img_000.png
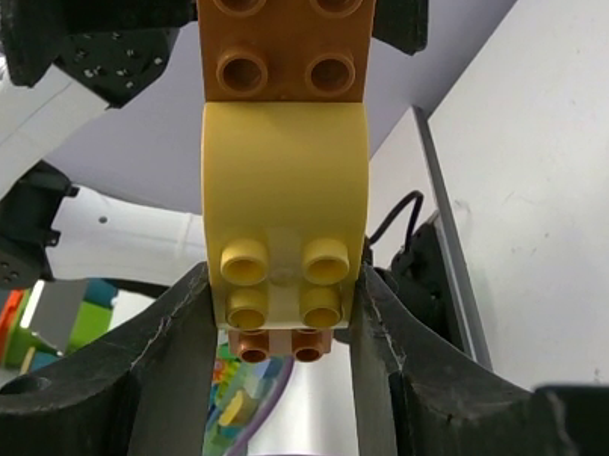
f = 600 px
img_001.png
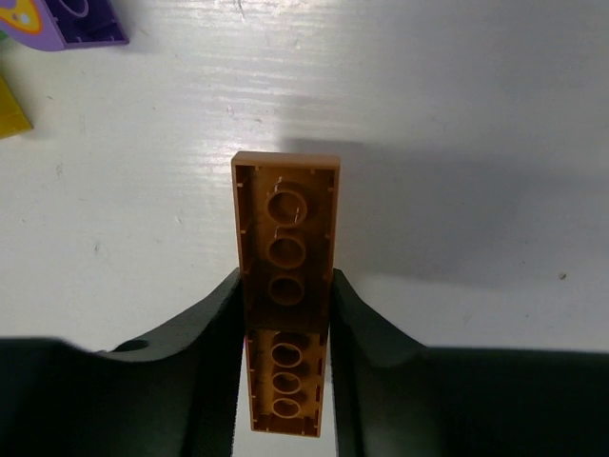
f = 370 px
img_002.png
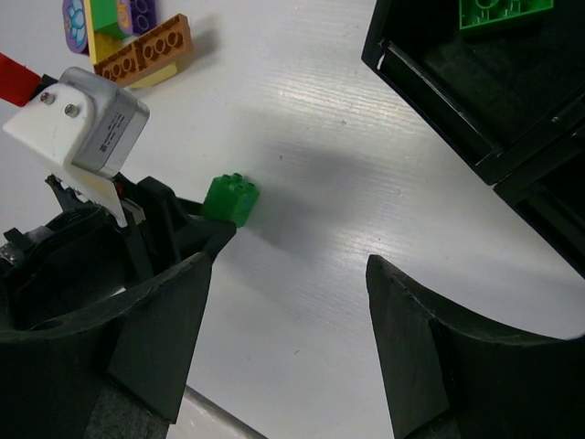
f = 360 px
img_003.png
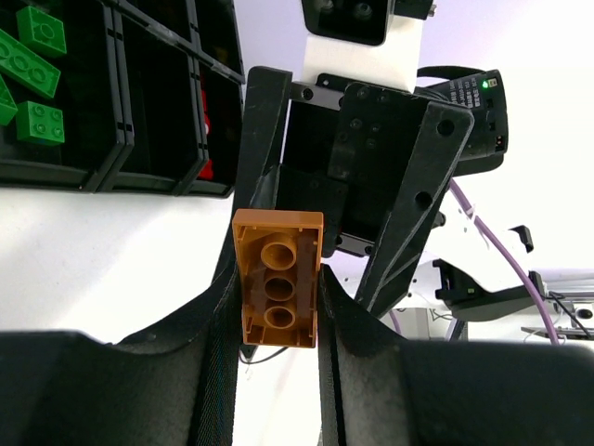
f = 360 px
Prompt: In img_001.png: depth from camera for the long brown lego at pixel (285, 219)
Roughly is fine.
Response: About 114 mm.

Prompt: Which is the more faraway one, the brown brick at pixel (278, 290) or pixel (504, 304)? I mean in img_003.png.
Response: Farther: pixel (504, 304)

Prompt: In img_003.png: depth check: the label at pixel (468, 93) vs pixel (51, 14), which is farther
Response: It would be pixel (51, 14).

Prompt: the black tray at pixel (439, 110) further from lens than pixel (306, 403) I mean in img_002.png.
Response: No.

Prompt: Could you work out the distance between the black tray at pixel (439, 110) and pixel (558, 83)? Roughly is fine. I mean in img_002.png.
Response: My estimate is 74 mm.

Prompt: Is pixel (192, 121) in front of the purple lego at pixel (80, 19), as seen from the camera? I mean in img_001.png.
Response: No.

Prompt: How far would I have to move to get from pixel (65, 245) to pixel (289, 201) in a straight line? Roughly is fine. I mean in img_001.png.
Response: I'd say 136 mm.

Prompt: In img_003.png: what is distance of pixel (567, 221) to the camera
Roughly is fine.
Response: Depth: 751 mm.

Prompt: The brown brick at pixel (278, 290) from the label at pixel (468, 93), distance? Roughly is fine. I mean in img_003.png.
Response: roughly 184 mm

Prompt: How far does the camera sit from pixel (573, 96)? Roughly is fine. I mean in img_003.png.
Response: Roughly 627 mm.

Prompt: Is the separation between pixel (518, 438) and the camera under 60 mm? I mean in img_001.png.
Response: Yes.

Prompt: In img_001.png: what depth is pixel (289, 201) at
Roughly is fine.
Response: Roughly 113 mm from the viewpoint.

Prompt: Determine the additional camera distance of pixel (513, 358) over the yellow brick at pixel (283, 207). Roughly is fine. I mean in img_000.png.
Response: 325 mm, approximately.

